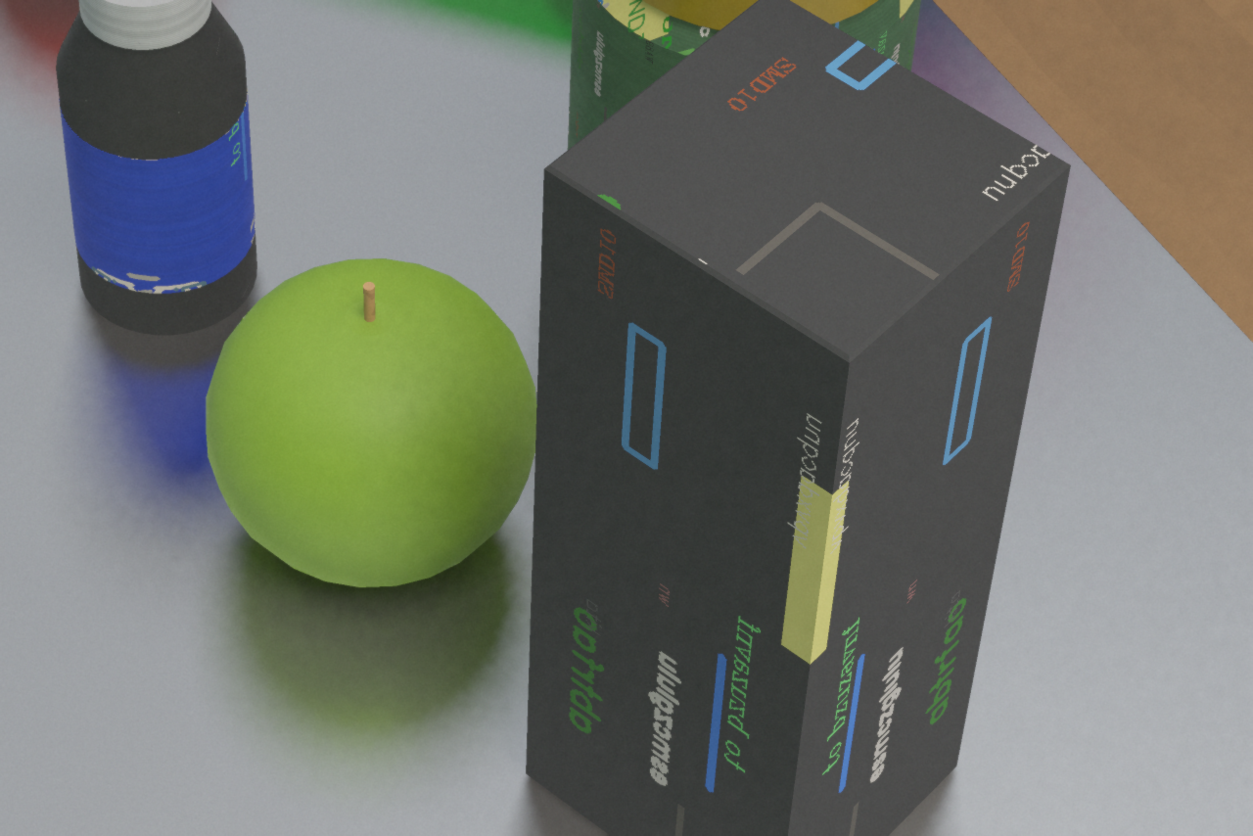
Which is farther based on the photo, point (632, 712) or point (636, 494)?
point (632, 712)

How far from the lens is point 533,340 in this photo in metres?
0.852

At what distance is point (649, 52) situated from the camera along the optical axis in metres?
0.793

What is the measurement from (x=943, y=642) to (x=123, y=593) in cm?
19.6

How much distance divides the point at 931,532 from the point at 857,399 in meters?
0.075

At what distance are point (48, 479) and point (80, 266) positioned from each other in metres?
0.061

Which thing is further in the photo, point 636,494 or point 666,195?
point 636,494

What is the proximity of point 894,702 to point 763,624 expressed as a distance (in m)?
0.060

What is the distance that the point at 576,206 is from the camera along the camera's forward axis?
2.051 feet

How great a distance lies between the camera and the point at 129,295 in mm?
839

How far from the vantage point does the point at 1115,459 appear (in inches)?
32.83

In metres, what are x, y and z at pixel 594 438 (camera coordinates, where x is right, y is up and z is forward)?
(-0.006, -0.004, 0.666)

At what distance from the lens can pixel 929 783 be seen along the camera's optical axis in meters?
0.762

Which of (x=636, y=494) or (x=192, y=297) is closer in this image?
(x=636, y=494)

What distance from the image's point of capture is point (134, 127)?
796 mm

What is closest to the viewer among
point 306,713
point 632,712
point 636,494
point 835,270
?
point 835,270

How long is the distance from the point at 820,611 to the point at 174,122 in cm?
22.7

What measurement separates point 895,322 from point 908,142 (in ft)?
0.145

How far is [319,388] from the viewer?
752mm

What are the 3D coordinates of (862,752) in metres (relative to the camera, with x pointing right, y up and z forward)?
(0.049, -0.069, 0.714)

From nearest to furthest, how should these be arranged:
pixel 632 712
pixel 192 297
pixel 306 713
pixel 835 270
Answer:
pixel 835 270
pixel 632 712
pixel 306 713
pixel 192 297

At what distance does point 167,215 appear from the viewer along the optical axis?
818mm

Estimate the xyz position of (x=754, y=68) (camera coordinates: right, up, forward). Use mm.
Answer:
(24, 65, 644)
